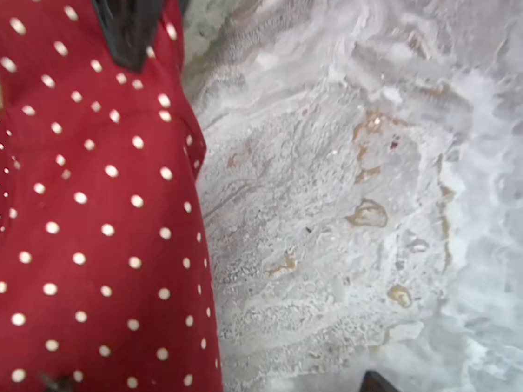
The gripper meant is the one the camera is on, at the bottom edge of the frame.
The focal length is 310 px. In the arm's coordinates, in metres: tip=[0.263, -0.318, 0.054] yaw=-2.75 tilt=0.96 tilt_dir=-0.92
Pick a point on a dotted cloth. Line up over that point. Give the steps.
Dotted cloth: pixel (80, 201)
Spot straight below the gripper: (255, 383)
Error right in the picture ≈ -0.035 m
Error up in the picture ≈ 0.051 m
Picture right, in the arm's axes = (cos(yaw), sin(yaw)) = (cos(-2.75), sin(-2.75)) = (-0.924, -0.382)
Picture up, in the arm's axes = (-sin(yaw), cos(yaw)) = (0.382, -0.924)
Move = error right × picture right + error up × picture up = -0.035 × (-0.924, -0.382) + 0.051 × (0.382, -0.924) = (0.052, -0.034) m
Goal = tip + move = (0.263, -0.318) + (0.052, -0.034) = (0.315, -0.352) m
Distance to move = √(0.052² + (-0.034)²) = 0.062 m
Lined up before the move (within 0.02 m)? 0.062 ≥ 0.02, so no
